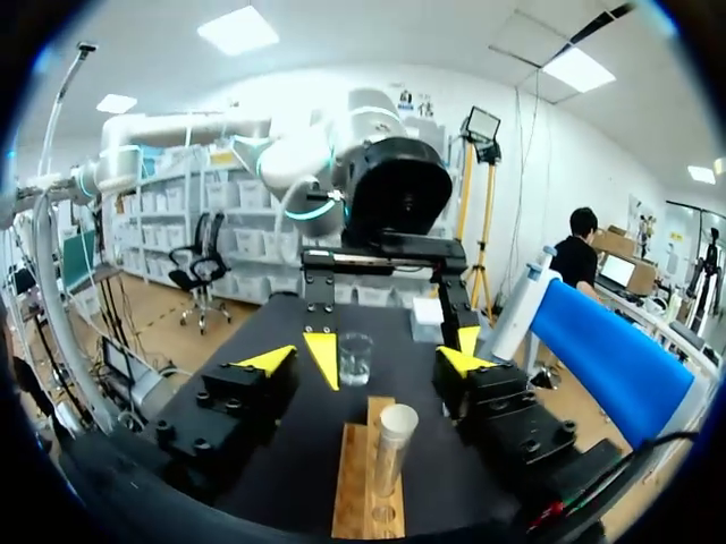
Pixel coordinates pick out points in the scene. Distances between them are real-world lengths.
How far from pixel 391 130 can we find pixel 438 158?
10.8 centimetres

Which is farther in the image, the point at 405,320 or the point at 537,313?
the point at 405,320

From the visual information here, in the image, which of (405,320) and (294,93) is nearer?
(405,320)

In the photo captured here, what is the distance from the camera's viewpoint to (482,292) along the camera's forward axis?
233.8cm

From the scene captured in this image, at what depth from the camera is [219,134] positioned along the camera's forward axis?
46.5 cm

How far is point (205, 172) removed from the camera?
1.846m

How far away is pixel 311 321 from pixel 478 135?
1.803m

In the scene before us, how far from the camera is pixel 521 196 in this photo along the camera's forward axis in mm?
2103

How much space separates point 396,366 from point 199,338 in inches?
71.24

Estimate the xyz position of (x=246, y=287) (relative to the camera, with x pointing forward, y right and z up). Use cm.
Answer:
(200.6, -111.8, -21.0)

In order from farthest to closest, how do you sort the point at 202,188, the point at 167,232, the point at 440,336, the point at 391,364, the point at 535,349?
the point at 167,232, the point at 202,188, the point at 440,336, the point at 391,364, the point at 535,349

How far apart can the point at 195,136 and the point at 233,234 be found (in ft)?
5.854

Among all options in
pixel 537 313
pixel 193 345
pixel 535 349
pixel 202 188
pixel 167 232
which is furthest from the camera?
pixel 167 232

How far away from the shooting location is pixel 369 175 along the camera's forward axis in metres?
0.139

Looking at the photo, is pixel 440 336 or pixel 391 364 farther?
pixel 440 336

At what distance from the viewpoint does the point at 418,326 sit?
1.815 feet

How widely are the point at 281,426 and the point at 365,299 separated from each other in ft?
5.777

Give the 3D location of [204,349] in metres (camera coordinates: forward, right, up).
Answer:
(1.411, -1.226, -0.641)

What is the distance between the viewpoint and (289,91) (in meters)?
2.002

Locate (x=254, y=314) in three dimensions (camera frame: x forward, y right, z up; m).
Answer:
(0.618, -0.322, -0.142)

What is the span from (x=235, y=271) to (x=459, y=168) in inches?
87.37

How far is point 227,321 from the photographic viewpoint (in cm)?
183.0

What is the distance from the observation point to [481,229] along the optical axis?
220.9 centimetres
